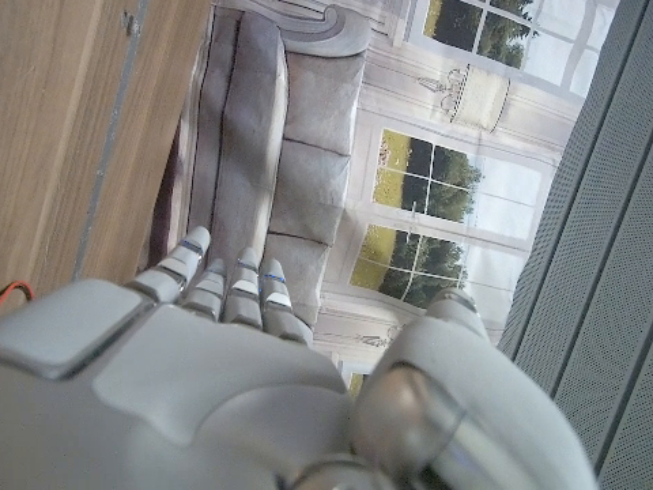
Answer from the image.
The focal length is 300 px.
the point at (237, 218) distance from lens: 63.3 centimeters
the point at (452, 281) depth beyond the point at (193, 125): 14.5 centimeters
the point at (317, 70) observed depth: 61.9 centimeters
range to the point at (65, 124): 24.6 centimeters
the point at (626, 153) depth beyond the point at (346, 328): 60.2 centimeters
